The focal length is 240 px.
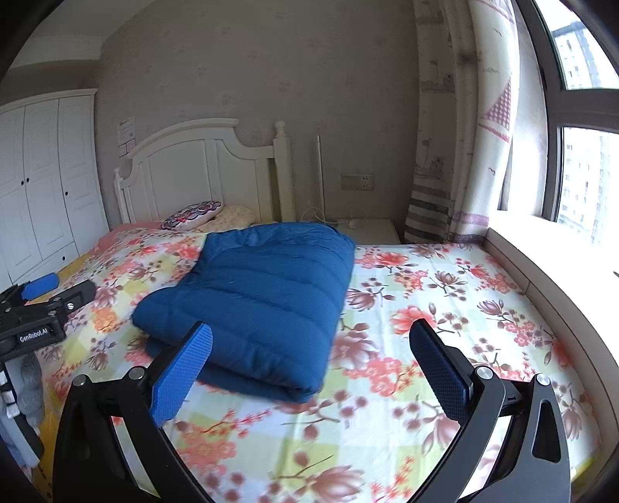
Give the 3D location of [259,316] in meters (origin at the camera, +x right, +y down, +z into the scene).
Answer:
(-0.055, 0.064, 0.242)

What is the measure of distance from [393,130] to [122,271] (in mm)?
1278

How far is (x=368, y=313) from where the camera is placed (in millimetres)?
375

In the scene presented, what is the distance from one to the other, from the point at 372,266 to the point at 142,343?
489 millimetres

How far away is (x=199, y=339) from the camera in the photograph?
93 mm

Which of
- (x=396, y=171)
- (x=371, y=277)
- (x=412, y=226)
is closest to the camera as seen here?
(x=371, y=277)

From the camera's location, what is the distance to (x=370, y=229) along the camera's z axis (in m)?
1.135

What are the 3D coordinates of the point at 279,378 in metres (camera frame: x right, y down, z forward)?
(-0.031, 0.117, 0.205)

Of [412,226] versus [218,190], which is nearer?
[412,226]

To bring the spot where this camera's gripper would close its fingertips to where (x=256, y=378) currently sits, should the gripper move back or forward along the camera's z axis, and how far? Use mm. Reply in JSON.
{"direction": "forward", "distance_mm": 88}

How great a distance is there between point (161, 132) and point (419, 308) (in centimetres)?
173.5

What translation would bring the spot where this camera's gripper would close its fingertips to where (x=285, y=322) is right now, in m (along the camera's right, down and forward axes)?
(-0.028, 0.033, 0.111)

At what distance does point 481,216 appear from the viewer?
1.636 ft

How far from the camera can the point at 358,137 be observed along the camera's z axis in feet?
3.660

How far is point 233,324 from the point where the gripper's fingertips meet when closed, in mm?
134

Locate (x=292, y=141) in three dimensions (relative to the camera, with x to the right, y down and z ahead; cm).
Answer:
(-10.2, -61.3, 118.4)

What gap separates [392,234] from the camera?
41.94 inches

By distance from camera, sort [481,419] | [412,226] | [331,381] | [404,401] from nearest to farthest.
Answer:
[481,419], [404,401], [331,381], [412,226]

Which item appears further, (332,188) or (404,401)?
(332,188)

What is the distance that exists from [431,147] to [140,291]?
108.0cm

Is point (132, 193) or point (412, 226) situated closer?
point (412, 226)

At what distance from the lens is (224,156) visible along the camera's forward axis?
124.7 centimetres

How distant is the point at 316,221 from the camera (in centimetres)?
128.7

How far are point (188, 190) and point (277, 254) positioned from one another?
1337mm

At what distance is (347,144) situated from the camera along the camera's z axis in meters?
1.143

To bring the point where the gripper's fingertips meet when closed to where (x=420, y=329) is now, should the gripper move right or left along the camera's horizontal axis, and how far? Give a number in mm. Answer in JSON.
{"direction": "right", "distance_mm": 49}

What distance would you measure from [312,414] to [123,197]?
216.9 centimetres
